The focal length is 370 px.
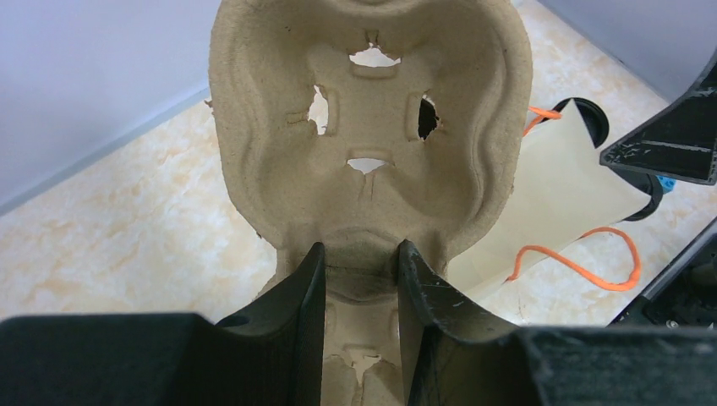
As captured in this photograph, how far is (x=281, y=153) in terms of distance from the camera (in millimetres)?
140

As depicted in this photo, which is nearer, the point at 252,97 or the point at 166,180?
the point at 252,97

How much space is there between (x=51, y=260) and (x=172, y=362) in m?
0.704

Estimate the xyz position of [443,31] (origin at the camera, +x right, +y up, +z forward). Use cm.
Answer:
(2.6, 5.7, 12.1)

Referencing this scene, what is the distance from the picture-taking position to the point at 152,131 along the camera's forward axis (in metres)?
0.639

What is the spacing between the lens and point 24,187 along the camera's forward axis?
0.597 m

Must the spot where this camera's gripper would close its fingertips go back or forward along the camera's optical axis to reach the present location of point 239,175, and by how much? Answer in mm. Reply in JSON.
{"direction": "back", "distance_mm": 20}

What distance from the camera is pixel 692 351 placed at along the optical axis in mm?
32

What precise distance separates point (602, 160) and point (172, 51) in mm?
626

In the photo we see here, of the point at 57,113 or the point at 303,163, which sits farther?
the point at 57,113

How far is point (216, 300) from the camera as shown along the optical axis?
53.5 cm

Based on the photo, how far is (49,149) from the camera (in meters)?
0.584

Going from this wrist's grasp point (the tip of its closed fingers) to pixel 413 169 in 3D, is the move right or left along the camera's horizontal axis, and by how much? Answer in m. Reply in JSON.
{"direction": "right", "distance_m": 0.021}

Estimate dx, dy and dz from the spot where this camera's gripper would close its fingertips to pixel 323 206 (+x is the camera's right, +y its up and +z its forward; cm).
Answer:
(-1.7, 1.8, 0.0)

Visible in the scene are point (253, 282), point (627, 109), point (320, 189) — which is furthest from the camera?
point (627, 109)

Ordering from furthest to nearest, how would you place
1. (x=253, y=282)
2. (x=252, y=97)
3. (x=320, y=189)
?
(x=253, y=282), (x=320, y=189), (x=252, y=97)

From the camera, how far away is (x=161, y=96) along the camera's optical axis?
0.640 m

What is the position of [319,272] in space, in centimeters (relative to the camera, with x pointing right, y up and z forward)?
(-1.4, -2.1, 11.1)

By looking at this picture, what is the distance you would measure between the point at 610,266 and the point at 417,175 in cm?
54.6

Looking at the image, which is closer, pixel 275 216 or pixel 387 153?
pixel 275 216

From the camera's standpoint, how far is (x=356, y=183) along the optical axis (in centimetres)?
15.8

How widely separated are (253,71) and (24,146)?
655mm

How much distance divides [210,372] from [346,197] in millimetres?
116

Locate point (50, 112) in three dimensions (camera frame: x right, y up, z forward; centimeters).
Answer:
(-47.3, 13.6, 54.4)

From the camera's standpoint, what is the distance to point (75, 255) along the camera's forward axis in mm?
559

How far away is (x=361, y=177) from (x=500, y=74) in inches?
2.77

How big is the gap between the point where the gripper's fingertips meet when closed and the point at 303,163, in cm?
4.5
